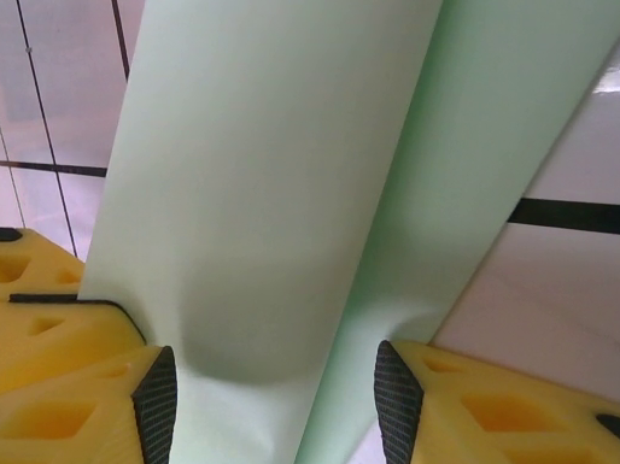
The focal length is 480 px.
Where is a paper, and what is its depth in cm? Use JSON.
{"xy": [292, 7], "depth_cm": 7.0}
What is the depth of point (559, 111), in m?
0.063
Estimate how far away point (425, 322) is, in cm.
8.7
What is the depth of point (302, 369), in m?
0.096
